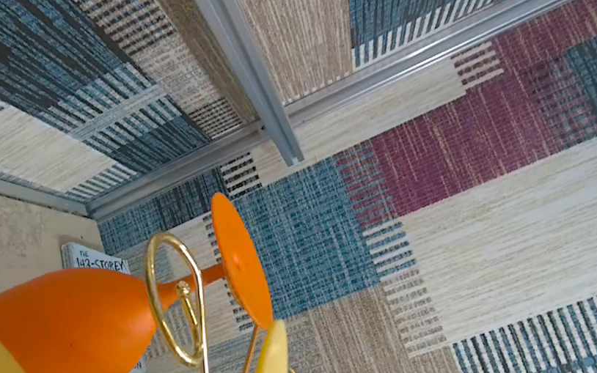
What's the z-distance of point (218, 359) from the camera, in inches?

32.6

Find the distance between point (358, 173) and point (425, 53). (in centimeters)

19.9

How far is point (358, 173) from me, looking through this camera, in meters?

0.854

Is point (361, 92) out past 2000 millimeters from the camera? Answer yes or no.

No.

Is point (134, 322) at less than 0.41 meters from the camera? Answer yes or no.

Yes.

